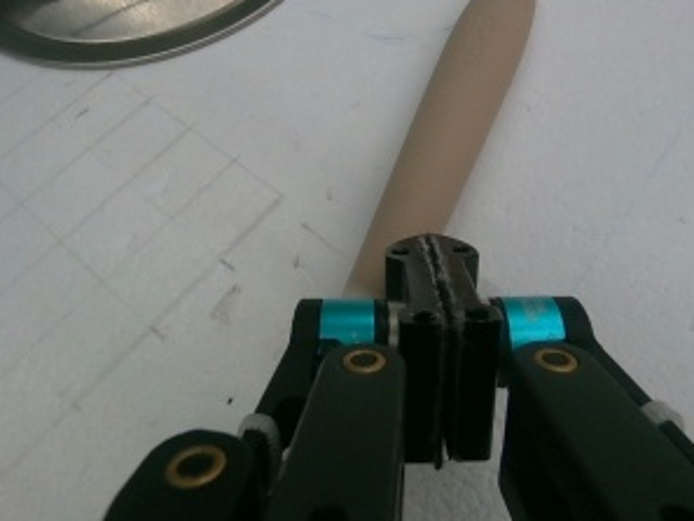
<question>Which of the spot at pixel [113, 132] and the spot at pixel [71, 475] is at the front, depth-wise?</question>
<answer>The spot at pixel [71, 475]</answer>
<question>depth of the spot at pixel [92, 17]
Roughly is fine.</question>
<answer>17 centimeters</answer>
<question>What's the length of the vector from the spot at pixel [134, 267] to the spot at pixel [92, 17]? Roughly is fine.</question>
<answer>10 centimeters</answer>
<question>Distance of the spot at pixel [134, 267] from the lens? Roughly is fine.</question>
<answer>14 centimeters</answer>
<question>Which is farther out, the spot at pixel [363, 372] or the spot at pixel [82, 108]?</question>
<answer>The spot at pixel [82, 108]</answer>
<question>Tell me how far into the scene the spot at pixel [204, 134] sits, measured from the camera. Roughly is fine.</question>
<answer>15 centimeters</answer>
